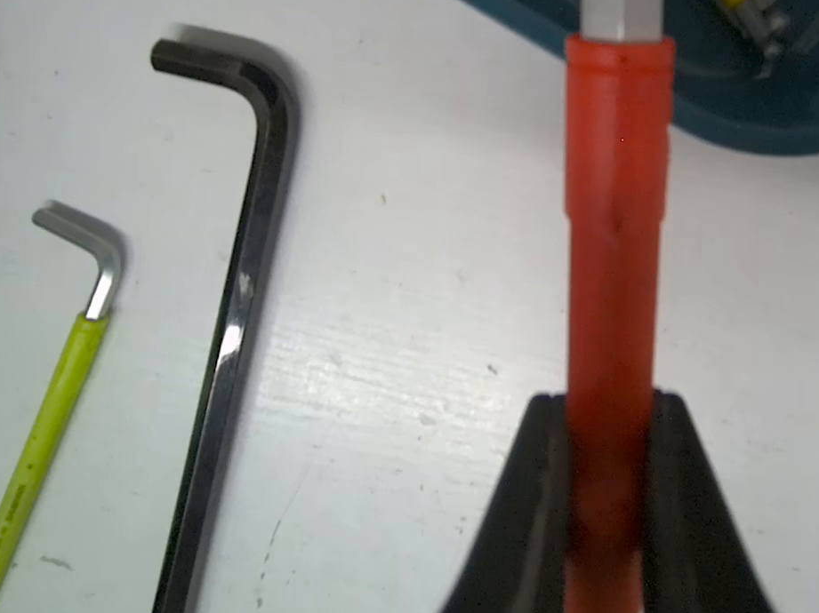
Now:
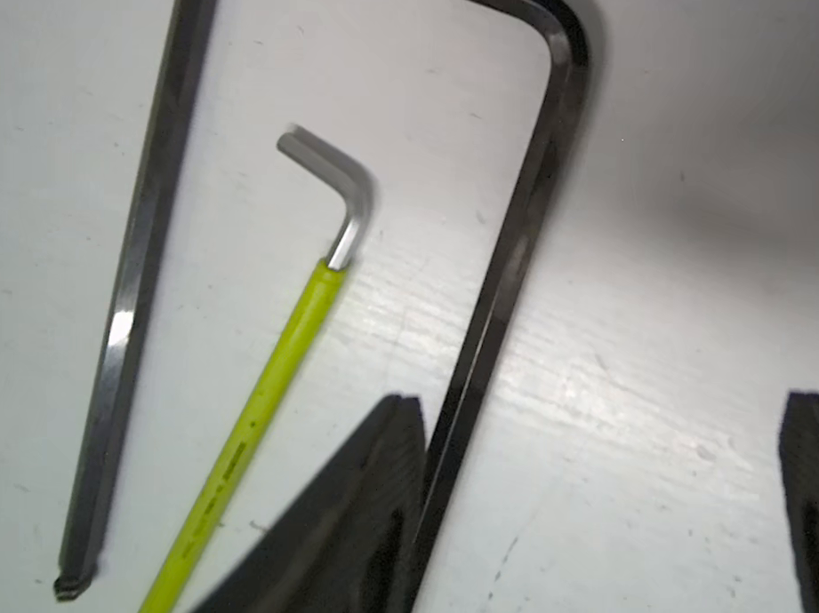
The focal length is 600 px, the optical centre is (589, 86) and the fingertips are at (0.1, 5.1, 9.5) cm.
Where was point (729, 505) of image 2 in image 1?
[450, 458]
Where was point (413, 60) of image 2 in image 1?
[150, 132]
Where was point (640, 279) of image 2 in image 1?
[358, 287]
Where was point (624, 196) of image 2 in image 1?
[338, 222]
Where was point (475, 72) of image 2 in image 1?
[202, 135]
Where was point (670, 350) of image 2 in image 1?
[390, 340]
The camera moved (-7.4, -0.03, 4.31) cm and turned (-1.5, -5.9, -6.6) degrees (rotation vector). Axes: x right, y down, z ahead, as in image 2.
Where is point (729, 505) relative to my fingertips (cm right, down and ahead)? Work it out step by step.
Match in image 1: (450, 458)
Lens distortion: small
With the camera's turn undone = (450, 458) rotated by (1.5, 5.9, 6.6) degrees = (476, 415)
Disparity in x = 476 - 729 = -253 px
Pixels from centre = 476 - 589 = -113 px
Depth = (focal length · move right - pixels from centre · move ahead) / disparity = (600 · (-7.4) - (-113) · 4.31) / (-253) = (-4440 - (-487.03)) / (-253) = -3952.97 / (-253) = 15.6 cm
Right of the camera ≈ 3.7 cm
Down from the camera ≈ 10.2 cm
From the fingertips = (right, down, depth) - fingertips = (3.7, 10.2, 15.6) - (0.1, 5.1, 9.5) = (3.6, 5.1, 6.1) cm
Between the fingers? no
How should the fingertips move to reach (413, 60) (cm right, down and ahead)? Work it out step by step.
Match in image 1: (150, 132)
Lens distortion: small
With the camera's turn undone = (150, 132) rotated by (1.5, 5.9, 6.6) degrees = (237, 70)
Disparity in x = 237 - 413 = -176 px
Pixels from centre = 237 - 589 = -352 px
Depth = (focal length · move right - pixels from centre · move ahead) / disparity = (600 · (-7.4) - (-352) · 4.31) / (-176) = (-4440 - (-1517.12)) / (-176) = -2922.88 / (-176) = 16.6 cm
Right of the camera = (x - centre x) · depth / focal length = (413 - 589) · 16.6 / 600 = -4.9 cm
Down from the camera = (y - centre y) · depth / focal length = (60 - 86) · 16.6 / 600 = -0.7 cm
From the fingertips = (right, down, depth) - fingertips = (-4.9, -0.7, 16.6) - (0.1, 5.1, 9.5) = (-5.0, -5.8, 7.1) cm
Between the fingers? no
